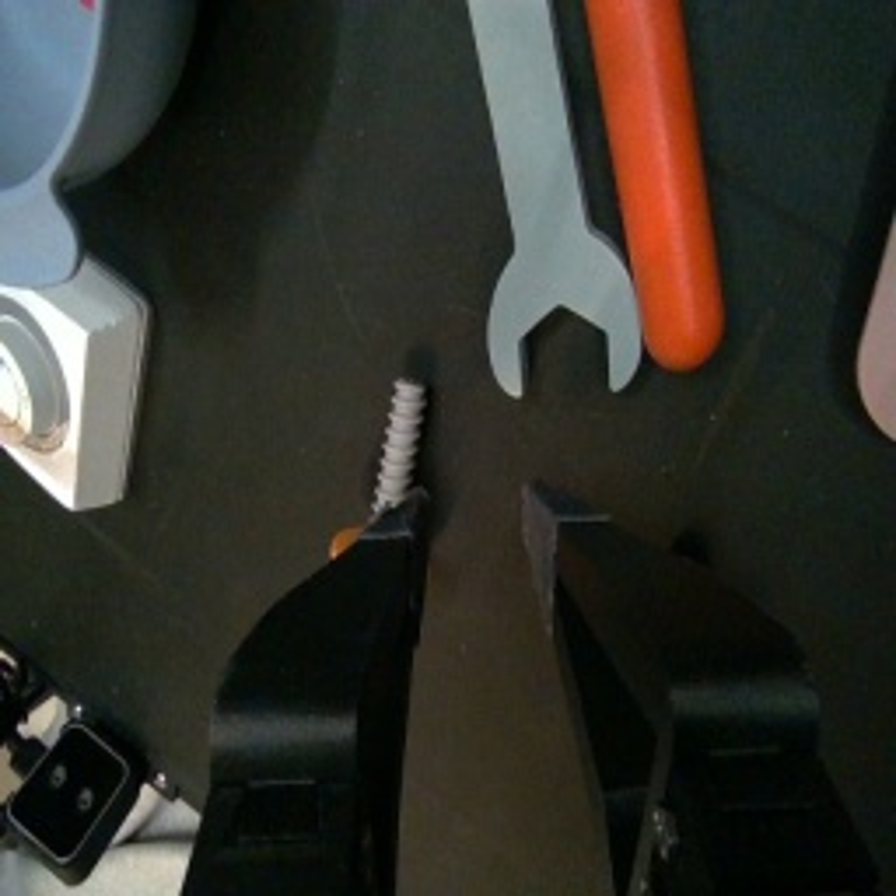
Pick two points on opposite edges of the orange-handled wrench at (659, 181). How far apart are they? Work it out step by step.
True size ≈ 2.1 cm
Edge pixels: (616, 188), (702, 176)
Apparent size = √((702 − 616)² + (188 − 176)²) = 87 px
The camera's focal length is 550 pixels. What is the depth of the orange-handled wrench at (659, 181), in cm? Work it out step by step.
Distance = focal length × true size / apparent size = 550 × 2.1 / 87 = 13.3 cm
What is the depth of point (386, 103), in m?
0.168
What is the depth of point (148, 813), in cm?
56.7
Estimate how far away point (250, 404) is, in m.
0.222
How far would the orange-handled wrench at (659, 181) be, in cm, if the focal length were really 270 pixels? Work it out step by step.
Distance = focal length × true size / apparent size = 270 × 2.1 / 87 = 6.5 cm
